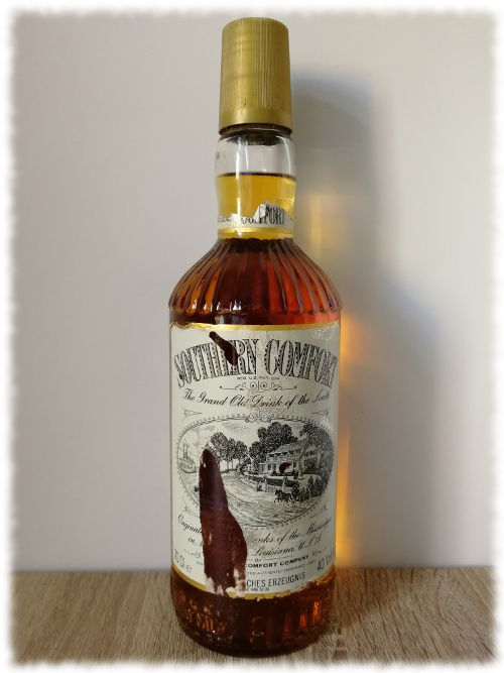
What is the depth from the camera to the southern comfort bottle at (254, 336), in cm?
26.1
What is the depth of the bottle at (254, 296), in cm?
26.1
